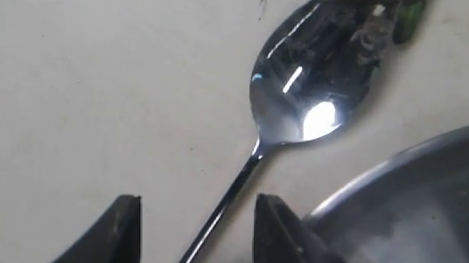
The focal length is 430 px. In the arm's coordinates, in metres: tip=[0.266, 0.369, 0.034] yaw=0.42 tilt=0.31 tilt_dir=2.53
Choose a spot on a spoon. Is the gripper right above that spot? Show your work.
Spoon: pixel (307, 94)
Spot straight below the gripper: (215, 187)
Gap right in the picture ≈ 0.032 m
Gap up in the picture ≈ 0.036 m
Picture right, in the arm's axes = (cos(yaw), sin(yaw)) = (cos(0.42), sin(0.42)) = (0.913, 0.408)
Picture up, in the arm's axes = (-sin(yaw), cos(yaw)) = (-0.408, 0.913)
Move = gap right × picture right + gap up × picture up = 0.032 × (0.913, 0.408) + 0.036 × (-0.408, 0.913) = (0.015, 0.046) m
Target = tip + move = (0.266, 0.369) + (0.015, 0.046) = (0.281, 0.415) m
Distance to move = √(0.015² + 0.046²) = 0.048 m
Lined up (within 0.02 m)? 0.048 ≥ 0.02, so no
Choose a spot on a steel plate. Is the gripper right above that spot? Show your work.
Steel plate: pixel (412, 225)
Spot straight below the gripper: (215, 187)
Gap right in the picture ≈ 0.070 m
Gap up in the picture ≈ -0.008 m
Picture right, in the arm's axes = (cos(yaw), sin(yaw)) = (cos(0.42), sin(0.42)) = (0.913, 0.408)
Picture up, in the arm's axes = (-sin(yaw), cos(yaw)) = (-0.408, 0.913)
Move = gap right × picture right + gap up × picture up = 0.070 × (0.913, 0.408) + (-0.008) × (-0.408, 0.913) = (0.067, 0.021) m
Target = tip + move = (0.266, 0.369) + (0.067, 0.021) = (0.333, 0.390) m
Distance to move = √(0.067² + 0.021²) = 0.070 m
Lined up (within 0.02 m)? 0.070 ≥ 0.02, so no
